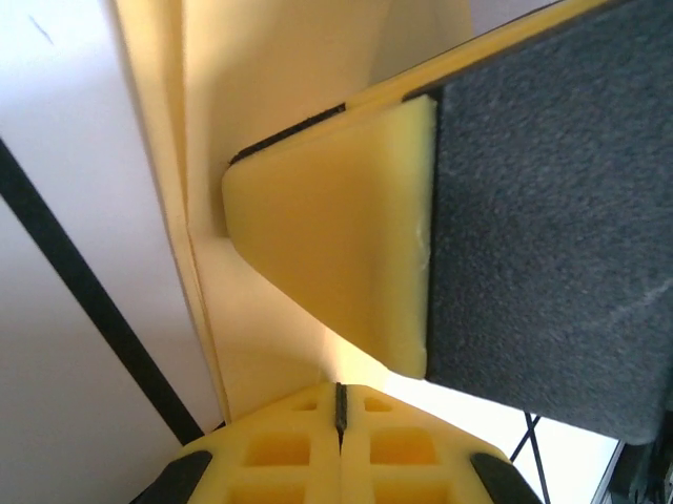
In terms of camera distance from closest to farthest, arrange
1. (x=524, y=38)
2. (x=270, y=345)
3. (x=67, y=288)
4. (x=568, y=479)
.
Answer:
(x=524, y=38)
(x=67, y=288)
(x=270, y=345)
(x=568, y=479)

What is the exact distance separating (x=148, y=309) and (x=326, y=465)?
0.038m

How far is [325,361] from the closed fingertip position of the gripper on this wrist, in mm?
11

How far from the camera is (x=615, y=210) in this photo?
0.138 feet

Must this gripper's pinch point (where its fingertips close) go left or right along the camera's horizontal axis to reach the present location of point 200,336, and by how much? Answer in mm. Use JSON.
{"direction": "left", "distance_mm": 26}

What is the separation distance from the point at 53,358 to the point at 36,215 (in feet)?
0.069

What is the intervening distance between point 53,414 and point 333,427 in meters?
0.043

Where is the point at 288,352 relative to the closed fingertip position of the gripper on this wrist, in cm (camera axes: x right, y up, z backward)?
(-1.1, 1.4, 0.7)

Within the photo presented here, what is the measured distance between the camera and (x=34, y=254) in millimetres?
58

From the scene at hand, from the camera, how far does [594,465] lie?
223 mm

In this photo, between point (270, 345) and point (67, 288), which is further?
point (270, 345)

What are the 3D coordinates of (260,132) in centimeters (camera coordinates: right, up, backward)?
(-1.4, 2.3, -7.8)

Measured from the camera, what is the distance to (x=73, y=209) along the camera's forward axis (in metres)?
0.060

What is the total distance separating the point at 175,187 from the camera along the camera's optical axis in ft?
0.227

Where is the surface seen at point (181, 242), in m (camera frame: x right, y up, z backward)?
(-0.026, 0.002, -0.071)

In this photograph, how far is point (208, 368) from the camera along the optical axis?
0.076 metres

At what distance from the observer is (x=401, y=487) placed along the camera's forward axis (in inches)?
2.30

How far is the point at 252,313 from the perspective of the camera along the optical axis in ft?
0.266

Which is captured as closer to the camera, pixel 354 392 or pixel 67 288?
pixel 67 288

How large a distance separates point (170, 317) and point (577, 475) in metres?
0.227

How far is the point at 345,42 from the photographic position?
0.089m

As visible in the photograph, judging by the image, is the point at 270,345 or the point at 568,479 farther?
the point at 568,479

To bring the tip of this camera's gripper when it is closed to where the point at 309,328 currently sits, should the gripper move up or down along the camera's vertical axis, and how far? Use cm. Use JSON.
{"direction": "up", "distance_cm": 1.8}

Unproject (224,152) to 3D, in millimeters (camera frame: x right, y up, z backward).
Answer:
(-20, 18, -74)

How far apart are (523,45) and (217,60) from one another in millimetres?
52

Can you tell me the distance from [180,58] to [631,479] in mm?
321

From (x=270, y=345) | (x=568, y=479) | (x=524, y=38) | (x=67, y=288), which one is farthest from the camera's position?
(x=568, y=479)
